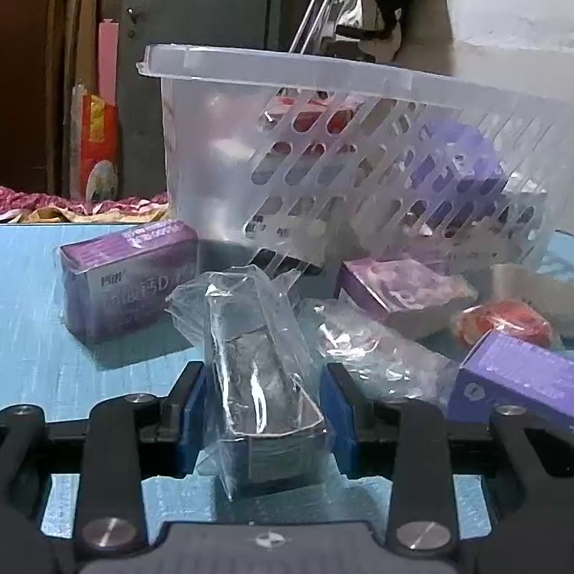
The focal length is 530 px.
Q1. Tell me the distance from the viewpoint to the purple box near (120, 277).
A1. 0.228 meters

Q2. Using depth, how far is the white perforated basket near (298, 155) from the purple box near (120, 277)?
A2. 0.099 meters

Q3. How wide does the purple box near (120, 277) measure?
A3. 0.045 meters

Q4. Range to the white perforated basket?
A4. 0.246 meters

